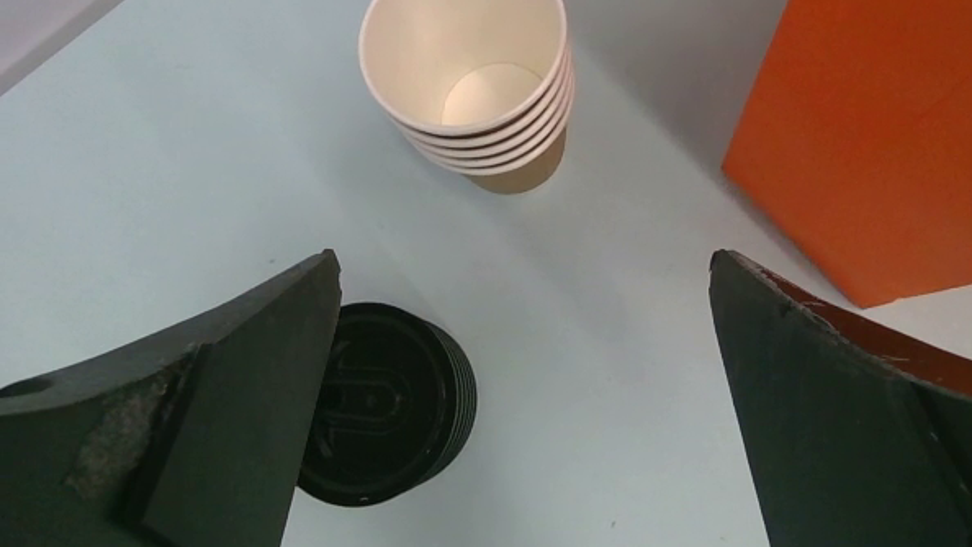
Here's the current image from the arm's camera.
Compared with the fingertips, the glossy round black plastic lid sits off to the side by 6.1 cm to the left.
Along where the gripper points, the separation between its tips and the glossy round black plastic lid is 3.1 cm.
